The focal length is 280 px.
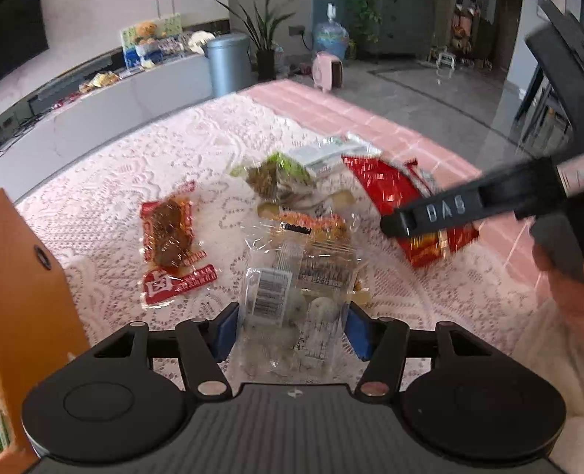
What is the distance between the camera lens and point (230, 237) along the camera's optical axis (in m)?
0.239

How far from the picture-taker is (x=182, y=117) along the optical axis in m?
0.414

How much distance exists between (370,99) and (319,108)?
4.279 ft

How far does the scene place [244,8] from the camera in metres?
1.413

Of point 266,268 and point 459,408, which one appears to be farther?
point 266,268

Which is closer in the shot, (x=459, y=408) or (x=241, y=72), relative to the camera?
(x=459, y=408)

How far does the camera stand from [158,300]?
194mm

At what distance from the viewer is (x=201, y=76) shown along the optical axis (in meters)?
1.363

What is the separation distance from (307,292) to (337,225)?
0.351 ft

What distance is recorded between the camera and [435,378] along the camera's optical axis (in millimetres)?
55

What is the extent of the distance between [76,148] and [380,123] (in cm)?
153.3

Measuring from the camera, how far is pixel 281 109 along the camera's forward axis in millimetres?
414

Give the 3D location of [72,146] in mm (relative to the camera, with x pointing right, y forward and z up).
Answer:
(-1186, 1087, 498)

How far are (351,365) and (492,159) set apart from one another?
1487 mm

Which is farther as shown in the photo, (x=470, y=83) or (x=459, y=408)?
(x=470, y=83)

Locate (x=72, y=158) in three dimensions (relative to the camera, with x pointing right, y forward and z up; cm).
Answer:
(-121.2, 112.4, 44.3)

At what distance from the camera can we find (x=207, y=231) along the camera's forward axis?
0.243m

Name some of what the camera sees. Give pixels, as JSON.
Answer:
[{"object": "lace-covered tabletop", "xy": [108, 173]}, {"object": "clear packet", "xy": [293, 310]}]
